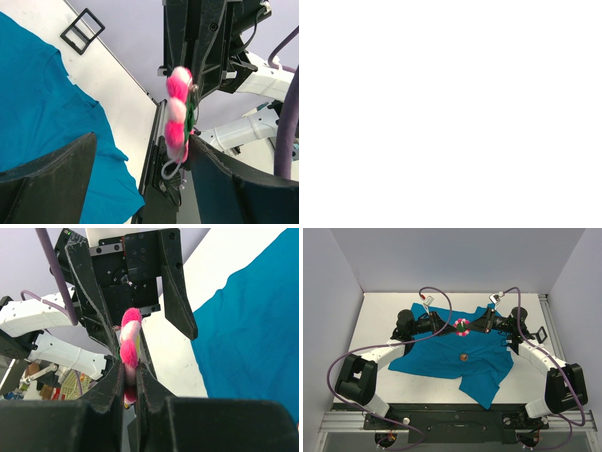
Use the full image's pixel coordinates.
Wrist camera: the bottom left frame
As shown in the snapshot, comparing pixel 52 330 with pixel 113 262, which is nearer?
pixel 113 262

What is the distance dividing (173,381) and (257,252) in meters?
0.36

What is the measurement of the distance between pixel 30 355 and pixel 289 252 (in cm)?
59.9

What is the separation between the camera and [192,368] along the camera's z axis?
19.82 inches

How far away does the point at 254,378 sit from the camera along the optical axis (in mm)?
368

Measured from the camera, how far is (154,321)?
0.76 metres

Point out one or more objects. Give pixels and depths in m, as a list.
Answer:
- petals [128, 342]: 0.127 m

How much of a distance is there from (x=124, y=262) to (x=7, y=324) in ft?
1.02

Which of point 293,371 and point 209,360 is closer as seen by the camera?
point 293,371

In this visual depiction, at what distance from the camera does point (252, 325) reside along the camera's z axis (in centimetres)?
41.2

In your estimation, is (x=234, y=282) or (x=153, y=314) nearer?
(x=234, y=282)

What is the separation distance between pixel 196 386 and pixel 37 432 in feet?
1.54

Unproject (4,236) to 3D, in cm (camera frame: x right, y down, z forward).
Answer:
(-44.3, -31.6, 57.9)

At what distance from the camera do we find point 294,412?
30.0 cm

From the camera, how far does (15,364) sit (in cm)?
95.7

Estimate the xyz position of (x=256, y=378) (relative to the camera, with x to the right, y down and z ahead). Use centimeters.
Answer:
(18.5, 6.6, 36.5)

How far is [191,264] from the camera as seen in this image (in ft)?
2.30

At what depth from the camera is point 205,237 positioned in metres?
0.69
